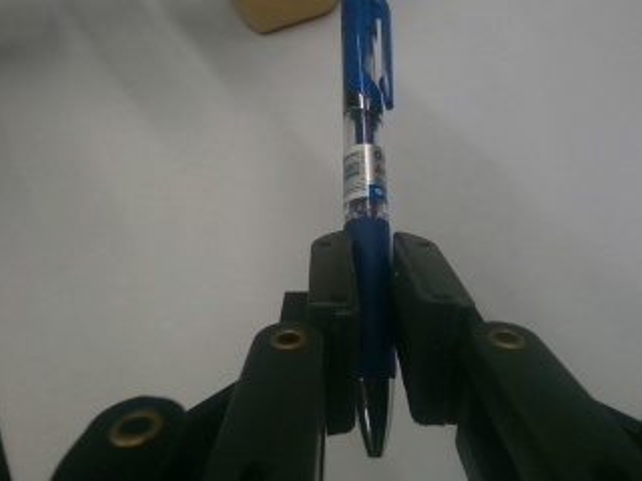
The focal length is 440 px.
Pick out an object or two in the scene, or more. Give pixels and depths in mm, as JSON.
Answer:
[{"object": "blue pen", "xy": [366, 121], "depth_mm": 101}]

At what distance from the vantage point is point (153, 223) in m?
0.202

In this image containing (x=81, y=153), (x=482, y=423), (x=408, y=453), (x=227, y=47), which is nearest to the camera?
(x=482, y=423)

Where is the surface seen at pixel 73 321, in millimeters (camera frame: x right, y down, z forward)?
(-105, 34, 183)

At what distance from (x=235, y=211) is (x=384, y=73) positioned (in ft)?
0.344

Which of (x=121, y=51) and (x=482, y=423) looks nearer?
(x=482, y=423)

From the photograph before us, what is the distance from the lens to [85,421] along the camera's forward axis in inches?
6.39

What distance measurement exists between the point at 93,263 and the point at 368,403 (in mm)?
160

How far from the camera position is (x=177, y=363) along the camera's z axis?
0.551 feet

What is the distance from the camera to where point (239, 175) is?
8.18 inches

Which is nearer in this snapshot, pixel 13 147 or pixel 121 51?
pixel 13 147

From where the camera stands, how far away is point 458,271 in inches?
6.61

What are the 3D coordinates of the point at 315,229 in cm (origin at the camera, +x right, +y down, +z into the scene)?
(-0.2, -0.5, 18.7)

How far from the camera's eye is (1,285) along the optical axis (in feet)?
0.649

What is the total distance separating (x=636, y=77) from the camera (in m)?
0.199

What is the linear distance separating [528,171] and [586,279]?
52mm

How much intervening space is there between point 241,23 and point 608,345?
0.826 feet

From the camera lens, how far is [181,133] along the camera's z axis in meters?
0.227
